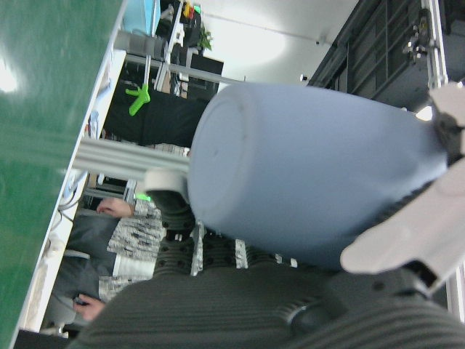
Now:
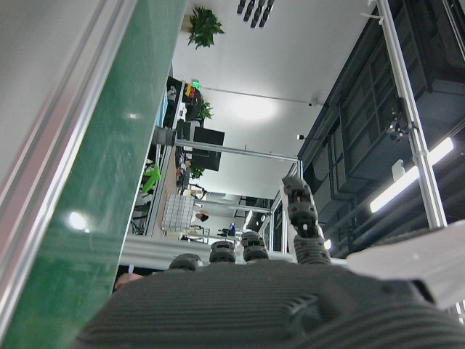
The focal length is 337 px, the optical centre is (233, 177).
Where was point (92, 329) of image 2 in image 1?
on the gripper
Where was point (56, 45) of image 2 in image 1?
out of view
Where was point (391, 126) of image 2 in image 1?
[410, 44]
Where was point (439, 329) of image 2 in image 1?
on the gripper
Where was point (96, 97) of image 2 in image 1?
out of view
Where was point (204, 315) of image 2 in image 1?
on the gripper
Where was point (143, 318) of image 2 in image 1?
on the gripper
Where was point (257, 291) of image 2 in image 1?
on the gripper
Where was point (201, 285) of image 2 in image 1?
on the gripper
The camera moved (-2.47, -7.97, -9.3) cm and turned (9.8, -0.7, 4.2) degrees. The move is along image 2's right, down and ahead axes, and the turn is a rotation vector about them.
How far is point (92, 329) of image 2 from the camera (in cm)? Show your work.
In image 1: it moves with the camera, so can't triangulate
Estimated depth ~ 9.6 cm
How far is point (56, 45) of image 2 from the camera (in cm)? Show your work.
In image 1: out of view, so can't triangulate
Estimated depth ~ 63.8 cm
